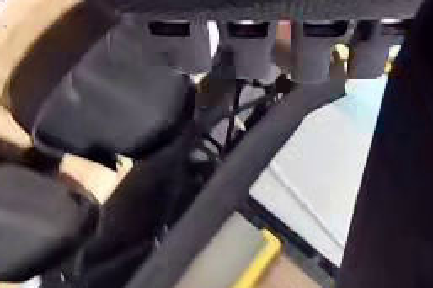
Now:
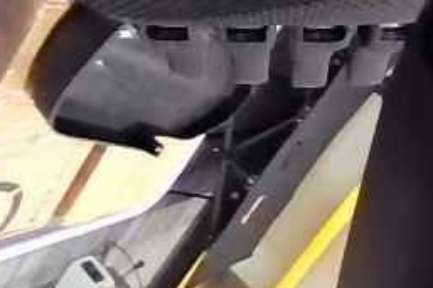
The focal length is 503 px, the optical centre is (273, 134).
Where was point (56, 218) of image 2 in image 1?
out of view
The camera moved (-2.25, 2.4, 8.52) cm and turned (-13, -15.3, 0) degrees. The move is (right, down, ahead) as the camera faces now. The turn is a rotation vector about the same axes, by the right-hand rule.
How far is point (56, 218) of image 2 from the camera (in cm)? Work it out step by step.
Same point in image 1: out of view, so can't triangulate
Estimated depth ≈ 57.0 cm
